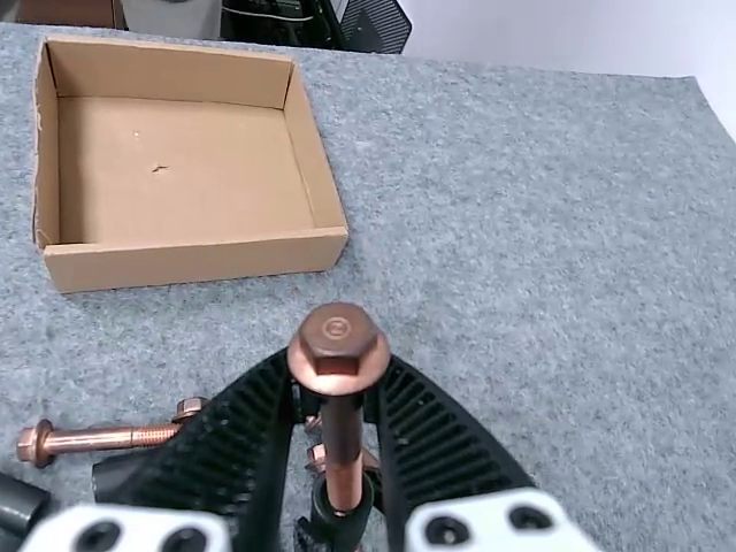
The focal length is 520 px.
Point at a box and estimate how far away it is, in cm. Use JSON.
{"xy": [174, 161], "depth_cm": 36.0}
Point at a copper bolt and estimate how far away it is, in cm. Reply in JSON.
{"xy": [336, 392], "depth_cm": 11.3}
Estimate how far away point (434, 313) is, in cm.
34.3
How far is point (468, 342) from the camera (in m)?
0.34
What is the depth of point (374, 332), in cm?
11.7
